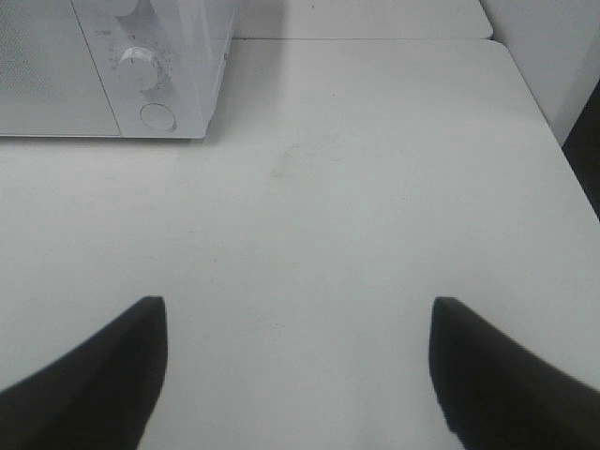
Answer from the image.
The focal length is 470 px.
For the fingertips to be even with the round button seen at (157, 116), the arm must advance 40.0 cm.
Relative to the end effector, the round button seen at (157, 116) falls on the left.
